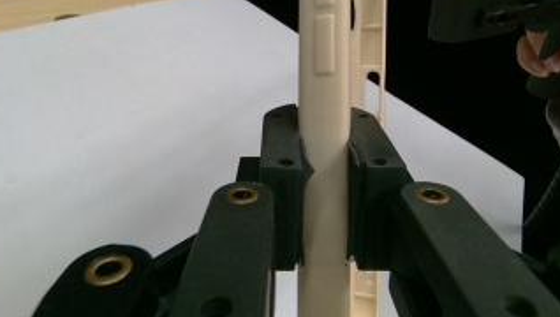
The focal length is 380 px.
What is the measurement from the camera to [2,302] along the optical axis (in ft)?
0.649

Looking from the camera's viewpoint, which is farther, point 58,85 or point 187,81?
point 187,81

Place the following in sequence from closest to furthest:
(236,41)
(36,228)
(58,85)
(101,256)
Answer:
(101,256) < (36,228) < (58,85) < (236,41)

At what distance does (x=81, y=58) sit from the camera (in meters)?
0.342

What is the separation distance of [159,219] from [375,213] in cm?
21.1

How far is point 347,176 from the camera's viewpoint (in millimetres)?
90

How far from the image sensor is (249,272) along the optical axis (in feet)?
0.185

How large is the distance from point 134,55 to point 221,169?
157 millimetres

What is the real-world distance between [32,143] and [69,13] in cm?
21.8

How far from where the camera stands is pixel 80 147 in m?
0.278

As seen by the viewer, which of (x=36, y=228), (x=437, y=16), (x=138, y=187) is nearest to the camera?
(x=437, y=16)

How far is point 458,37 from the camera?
0.173 m

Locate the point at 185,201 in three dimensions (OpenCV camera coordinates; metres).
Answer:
(-0.067, 0.031, 0.279)

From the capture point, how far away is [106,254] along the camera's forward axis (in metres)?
0.062

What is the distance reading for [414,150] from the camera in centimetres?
44.4

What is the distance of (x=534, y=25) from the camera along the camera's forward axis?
0.579 feet

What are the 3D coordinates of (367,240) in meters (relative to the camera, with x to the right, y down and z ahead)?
(0.018, 0.017, 0.080)

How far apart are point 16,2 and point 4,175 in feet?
0.820

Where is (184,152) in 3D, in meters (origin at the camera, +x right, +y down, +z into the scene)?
(-0.077, -0.005, 0.311)

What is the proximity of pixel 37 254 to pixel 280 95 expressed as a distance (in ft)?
0.896

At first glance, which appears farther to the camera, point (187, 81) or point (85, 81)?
point (187, 81)

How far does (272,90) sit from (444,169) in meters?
0.221

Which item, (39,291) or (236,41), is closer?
(39,291)
